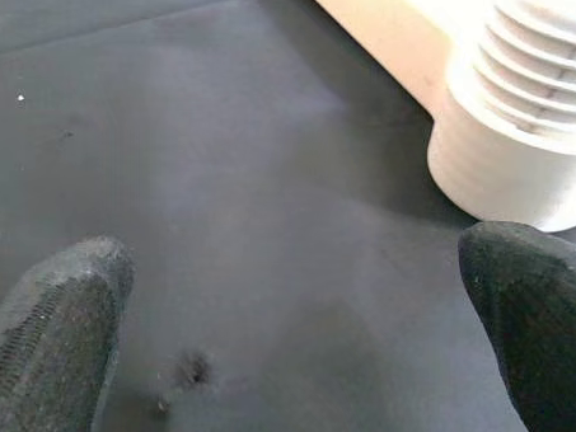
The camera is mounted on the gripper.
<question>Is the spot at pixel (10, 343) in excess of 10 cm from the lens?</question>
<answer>no</answer>
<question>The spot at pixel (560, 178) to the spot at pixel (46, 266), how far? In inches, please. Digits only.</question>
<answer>4.7</answer>
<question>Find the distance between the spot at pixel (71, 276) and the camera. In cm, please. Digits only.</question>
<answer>7.7</answer>
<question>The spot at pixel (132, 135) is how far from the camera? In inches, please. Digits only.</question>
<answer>7.3</answer>
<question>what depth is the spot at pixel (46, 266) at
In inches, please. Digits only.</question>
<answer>3.1</answer>
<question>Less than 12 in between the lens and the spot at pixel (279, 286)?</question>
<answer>yes</answer>
